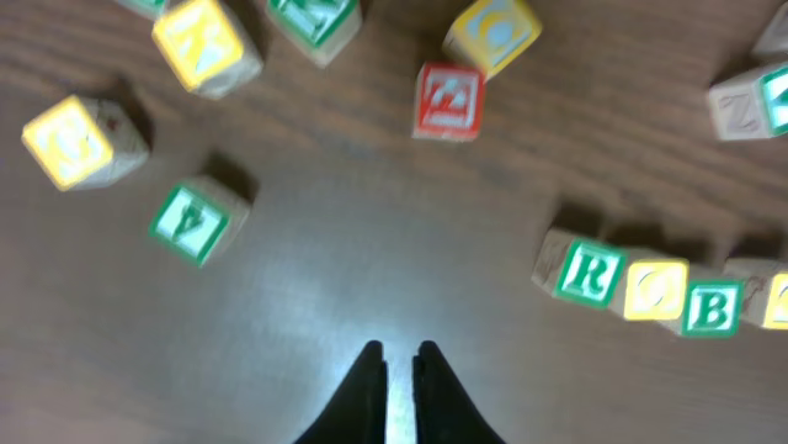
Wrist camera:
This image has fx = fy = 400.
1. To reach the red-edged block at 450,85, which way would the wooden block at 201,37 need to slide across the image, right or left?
right
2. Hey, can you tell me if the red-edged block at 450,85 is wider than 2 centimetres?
yep
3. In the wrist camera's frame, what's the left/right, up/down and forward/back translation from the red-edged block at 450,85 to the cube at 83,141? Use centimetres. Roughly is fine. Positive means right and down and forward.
(-17, 3, 0)
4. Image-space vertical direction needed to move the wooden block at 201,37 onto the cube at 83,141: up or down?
down
